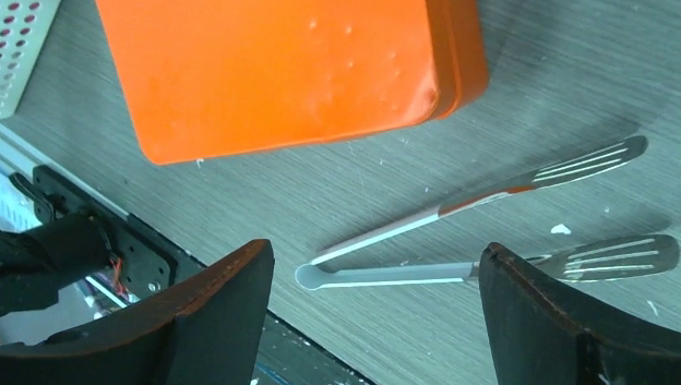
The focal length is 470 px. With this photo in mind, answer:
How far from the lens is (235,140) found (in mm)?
261

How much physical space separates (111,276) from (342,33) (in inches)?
15.95

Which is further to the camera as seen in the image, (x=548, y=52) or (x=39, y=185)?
(x=39, y=185)

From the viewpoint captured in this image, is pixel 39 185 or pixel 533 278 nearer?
pixel 533 278

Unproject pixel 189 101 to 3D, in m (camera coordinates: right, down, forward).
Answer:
(-0.084, -0.050, 0.271)

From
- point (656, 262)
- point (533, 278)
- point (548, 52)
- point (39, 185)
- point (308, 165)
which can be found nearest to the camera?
point (533, 278)

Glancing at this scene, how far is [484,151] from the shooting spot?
26.9cm

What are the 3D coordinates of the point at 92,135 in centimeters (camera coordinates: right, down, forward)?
(-23.1, -5.3, 46.1)

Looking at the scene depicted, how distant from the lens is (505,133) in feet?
0.85

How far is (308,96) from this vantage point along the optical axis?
0.23 metres

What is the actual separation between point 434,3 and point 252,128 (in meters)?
0.11

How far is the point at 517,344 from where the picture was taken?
0.349 feet

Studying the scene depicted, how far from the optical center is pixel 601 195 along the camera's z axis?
24.2 centimetres

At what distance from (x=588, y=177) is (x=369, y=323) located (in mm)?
193

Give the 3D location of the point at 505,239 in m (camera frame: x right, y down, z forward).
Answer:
(0.101, 0.028, 0.279)

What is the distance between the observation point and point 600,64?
8.81 inches

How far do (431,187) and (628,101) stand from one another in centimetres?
11.9

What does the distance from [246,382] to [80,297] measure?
524 mm

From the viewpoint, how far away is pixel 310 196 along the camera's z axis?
0.35m

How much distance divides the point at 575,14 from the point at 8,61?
0.46 m

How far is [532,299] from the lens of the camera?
0.312ft

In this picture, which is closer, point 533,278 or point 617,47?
point 533,278

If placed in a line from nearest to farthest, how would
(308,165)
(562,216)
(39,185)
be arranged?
(562,216)
(308,165)
(39,185)
